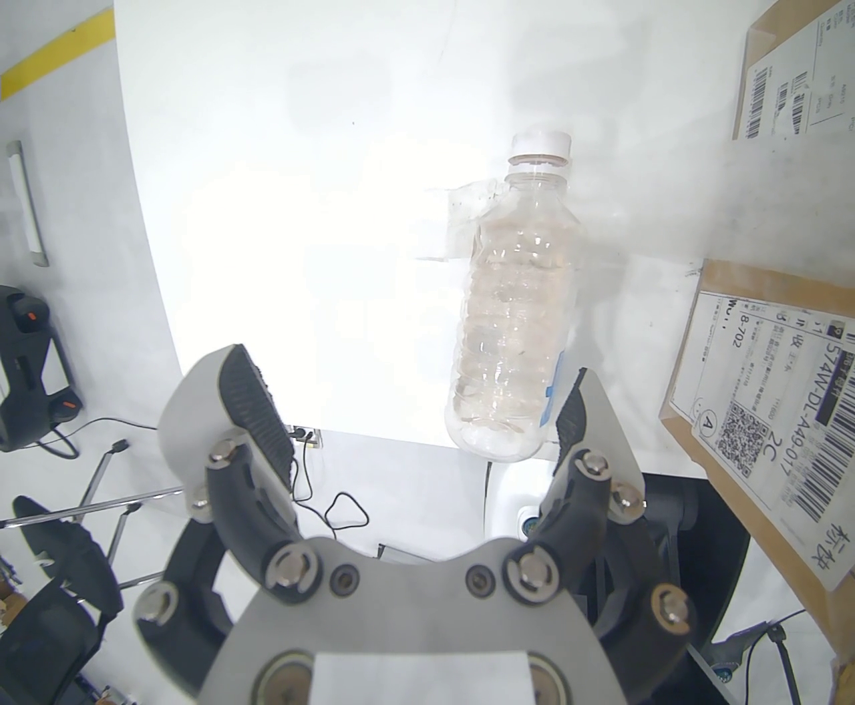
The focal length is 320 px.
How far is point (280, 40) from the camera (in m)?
0.199
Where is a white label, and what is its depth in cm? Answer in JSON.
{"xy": [764, 388], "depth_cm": 12.9}
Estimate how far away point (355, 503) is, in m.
1.161
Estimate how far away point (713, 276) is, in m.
0.175
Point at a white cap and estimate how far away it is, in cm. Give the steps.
Pixel: (536, 150)
Opposite edges: (511, 151), (569, 153)
Apparent span = √((569 − 511)² + (153 − 151)²) = 58 px
Actual span ≈ 2.7 cm
Distance = focal length × actual span ÷ apparent span = 320 × 2.7 ÷ 58 = 14.9 cm
